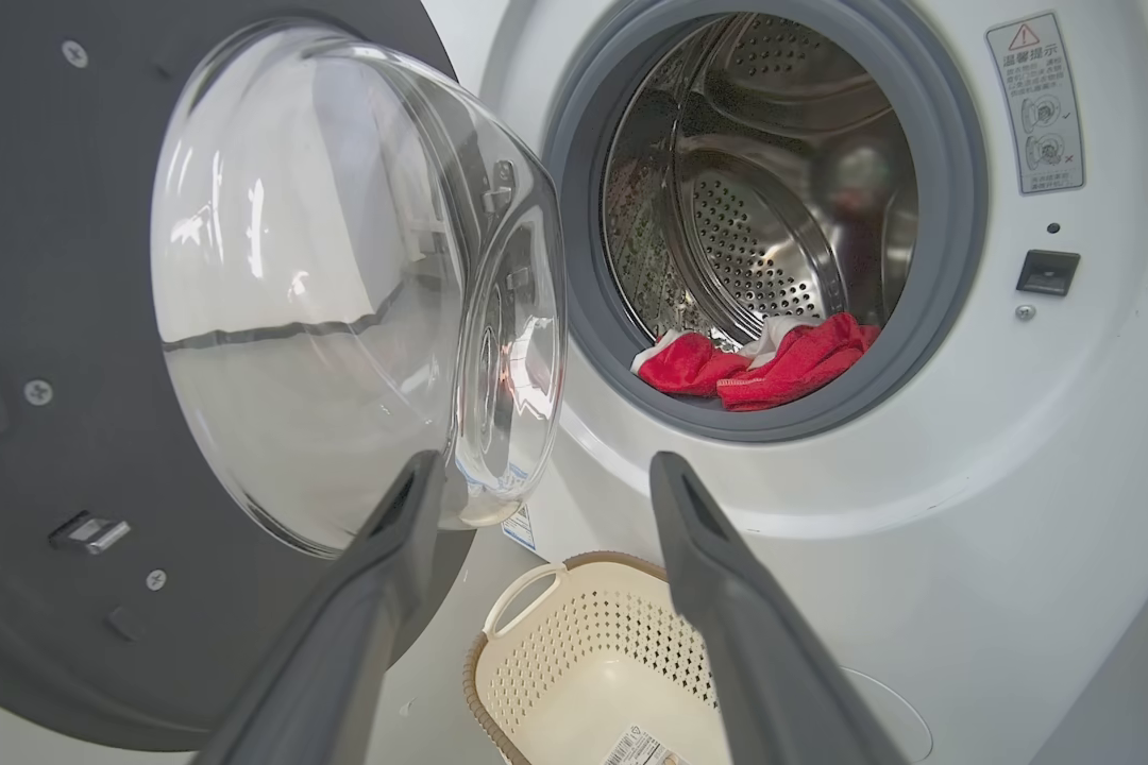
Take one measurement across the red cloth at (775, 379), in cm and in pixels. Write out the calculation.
True size: about 12.3 cm
Edge pixels: (730, 410), (857, 325)
Apparent size = sqrt((857 - 730)^2 + (410 - 325)^2) = 153 px
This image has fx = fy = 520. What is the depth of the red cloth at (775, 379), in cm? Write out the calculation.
Distance = focal length * true size / apparent size = 520 * 12.3 / 153 = 41.8 cm
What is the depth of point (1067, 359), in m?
0.255
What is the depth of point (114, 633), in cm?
16.4
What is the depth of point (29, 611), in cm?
14.1
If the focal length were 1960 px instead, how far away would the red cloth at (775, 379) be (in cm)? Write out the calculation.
Distance = focal length * true size / apparent size = 1960 * 12.3 / 153 = 157.6 cm
